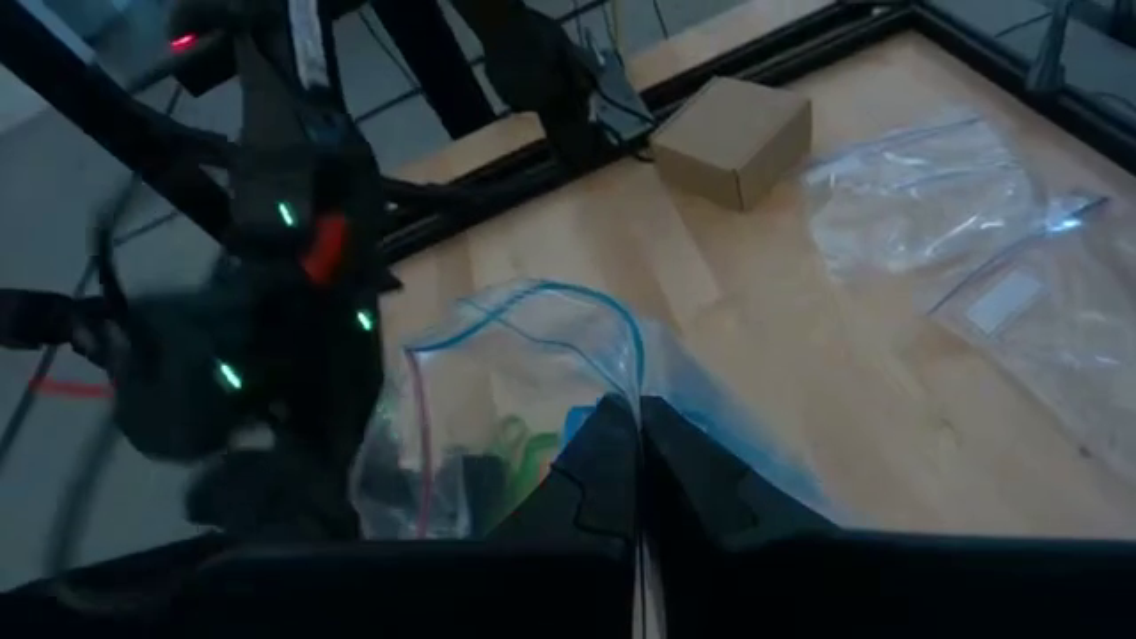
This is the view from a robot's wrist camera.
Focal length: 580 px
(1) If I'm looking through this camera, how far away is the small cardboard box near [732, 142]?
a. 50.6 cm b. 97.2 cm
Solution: a.
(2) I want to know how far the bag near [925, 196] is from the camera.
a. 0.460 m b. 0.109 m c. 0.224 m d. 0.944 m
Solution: a.
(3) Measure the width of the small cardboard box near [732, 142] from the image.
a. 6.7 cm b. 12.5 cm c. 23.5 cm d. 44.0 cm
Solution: b.
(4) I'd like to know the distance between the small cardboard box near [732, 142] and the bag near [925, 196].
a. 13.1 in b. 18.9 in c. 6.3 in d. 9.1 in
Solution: c.
